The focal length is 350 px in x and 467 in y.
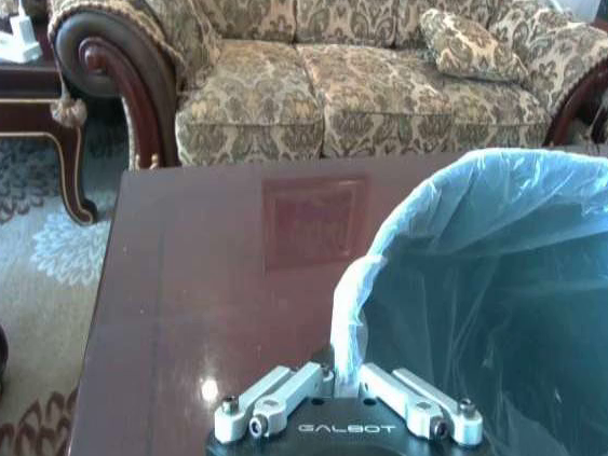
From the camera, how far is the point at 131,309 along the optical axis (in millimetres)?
614

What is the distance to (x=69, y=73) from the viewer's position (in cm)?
113.9

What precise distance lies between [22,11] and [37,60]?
131 millimetres

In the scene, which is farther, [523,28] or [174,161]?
[523,28]

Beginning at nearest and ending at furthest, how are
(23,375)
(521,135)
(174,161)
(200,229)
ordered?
1. (200,229)
2. (23,375)
3. (174,161)
4. (521,135)

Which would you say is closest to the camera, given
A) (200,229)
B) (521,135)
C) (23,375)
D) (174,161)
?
(200,229)

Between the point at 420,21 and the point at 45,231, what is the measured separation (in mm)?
1872

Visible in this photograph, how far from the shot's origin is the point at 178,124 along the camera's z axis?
1.259 meters

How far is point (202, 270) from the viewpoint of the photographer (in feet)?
2.266

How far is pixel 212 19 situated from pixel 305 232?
1.187 meters

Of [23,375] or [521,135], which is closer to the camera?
[23,375]

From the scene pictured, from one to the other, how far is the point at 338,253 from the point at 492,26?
1783mm

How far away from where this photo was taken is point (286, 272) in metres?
0.703

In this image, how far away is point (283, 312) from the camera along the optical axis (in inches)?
25.14

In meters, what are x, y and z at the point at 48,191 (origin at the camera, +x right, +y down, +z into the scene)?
(-1.098, -0.117, 1.549)

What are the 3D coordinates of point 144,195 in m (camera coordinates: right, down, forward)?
(-0.369, -0.056, 0.828)

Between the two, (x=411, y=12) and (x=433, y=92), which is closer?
(x=433, y=92)

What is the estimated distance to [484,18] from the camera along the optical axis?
1933 mm

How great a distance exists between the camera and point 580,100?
1602 mm

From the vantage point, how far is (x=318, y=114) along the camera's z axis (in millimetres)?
1358

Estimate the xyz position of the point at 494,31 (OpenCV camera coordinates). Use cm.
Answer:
(105.7, -82.0, 193.3)

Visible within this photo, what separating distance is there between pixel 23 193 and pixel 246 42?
3.525ft

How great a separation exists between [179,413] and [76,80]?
100.9cm
